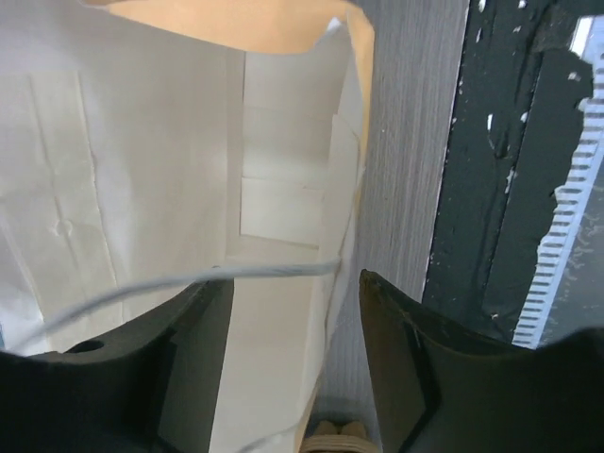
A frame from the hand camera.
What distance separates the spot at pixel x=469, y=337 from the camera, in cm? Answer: 8.1 centimeters.
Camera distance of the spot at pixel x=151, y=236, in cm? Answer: 38.8 centimeters.
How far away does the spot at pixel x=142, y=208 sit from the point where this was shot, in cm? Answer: 37.9 centimeters.
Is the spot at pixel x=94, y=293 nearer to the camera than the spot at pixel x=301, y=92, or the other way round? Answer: The spot at pixel x=301, y=92.
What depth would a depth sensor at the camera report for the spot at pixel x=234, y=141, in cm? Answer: 36.3 centimeters.
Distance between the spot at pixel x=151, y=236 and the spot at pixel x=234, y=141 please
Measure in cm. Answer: 13.4 centimeters.
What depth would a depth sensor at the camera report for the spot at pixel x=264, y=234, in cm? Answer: 40.6 centimeters.
